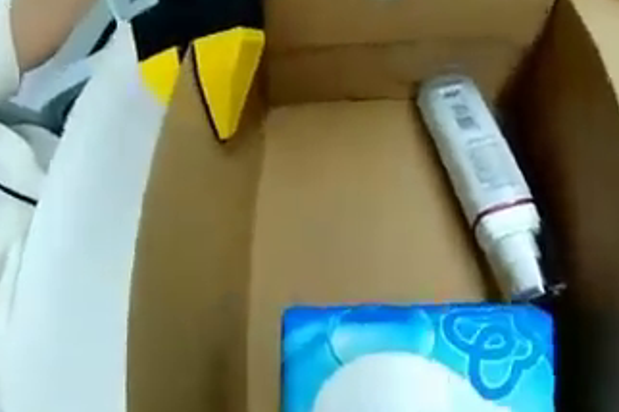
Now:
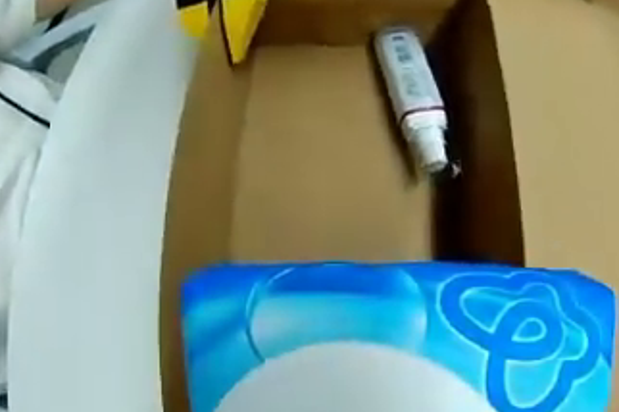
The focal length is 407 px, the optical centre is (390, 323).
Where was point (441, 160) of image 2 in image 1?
[537, 285]
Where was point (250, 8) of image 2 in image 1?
[237, 55]
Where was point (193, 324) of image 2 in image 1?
moved
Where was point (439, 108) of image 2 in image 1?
[526, 202]
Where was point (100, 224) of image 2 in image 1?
[89, 352]
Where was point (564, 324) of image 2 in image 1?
moved
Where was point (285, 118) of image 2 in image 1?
[308, 214]
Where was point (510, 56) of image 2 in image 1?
out of view
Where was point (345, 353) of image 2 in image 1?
moved
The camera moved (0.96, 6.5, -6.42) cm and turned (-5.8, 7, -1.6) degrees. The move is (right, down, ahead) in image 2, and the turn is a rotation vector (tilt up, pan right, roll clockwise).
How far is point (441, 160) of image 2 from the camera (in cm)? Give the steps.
Same point in image 1: (537, 285)
Lens distortion: too large to triangulate
Depth ≈ 23.0 cm
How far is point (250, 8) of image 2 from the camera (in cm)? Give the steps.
Same point in image 1: (237, 55)
Lens distortion: too large to triangulate
Depth ≈ 16.7 cm
